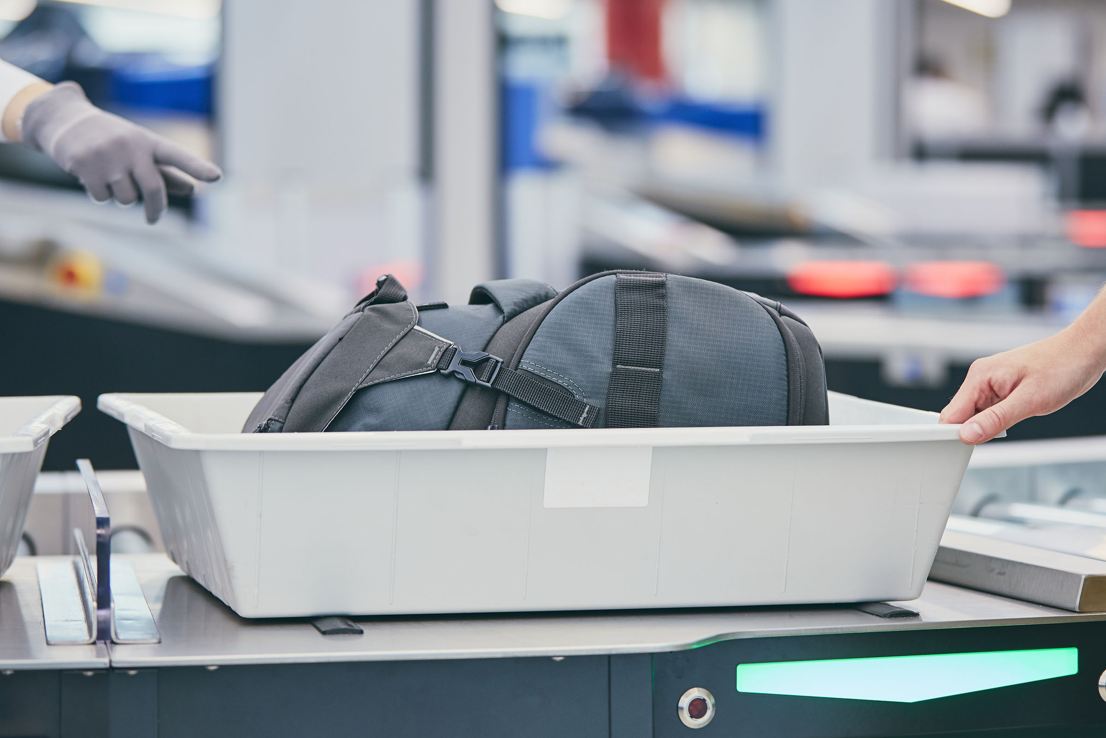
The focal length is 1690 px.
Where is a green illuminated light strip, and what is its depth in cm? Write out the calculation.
Pixel: (907, 675)
Edge pixels: (738, 685), (1076, 665)
Span in the image = √((1076 − 738)² + (685 − 665)²) = 339 px
True span ≈ 27.0 cm
Depth = focal length × true span / span in the image = 1690 × 27.0 / 339 = 134.6 cm
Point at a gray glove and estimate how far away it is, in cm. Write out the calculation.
Pixel: (111, 151)
Edge pixels: (26, 109), (191, 190)
Span in the image = √((191 − 26)² + (190 − 109)²) = 184 px
True span ≈ 17.5 cm
Depth = focal length × true span / span in the image = 1690 × 17.5 / 184 = 160.7 cm
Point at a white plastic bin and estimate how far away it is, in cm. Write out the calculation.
Pixel: (543, 512)
Edge pixels: (158, 512), (948, 512)
Span in the image = 948 − 158 = 790 px
True span ≈ 61.6 cm
Depth = focal length × true span / span in the image = 1690 × 61.6 / 790 = 131.8 cm
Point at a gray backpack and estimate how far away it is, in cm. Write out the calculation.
Pixel: (557, 360)
Edge pixels: (261, 400), (819, 351)
Span in the image = √((819 − 261)² + (400 − 351)²) = 560 px
True span ≈ 45.3 cm
Depth = focal length × true span / span in the image = 1690 × 45.3 / 560 = 136.7 cm
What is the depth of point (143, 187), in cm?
161.6
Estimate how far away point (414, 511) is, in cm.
129.0
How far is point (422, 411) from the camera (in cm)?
135.2
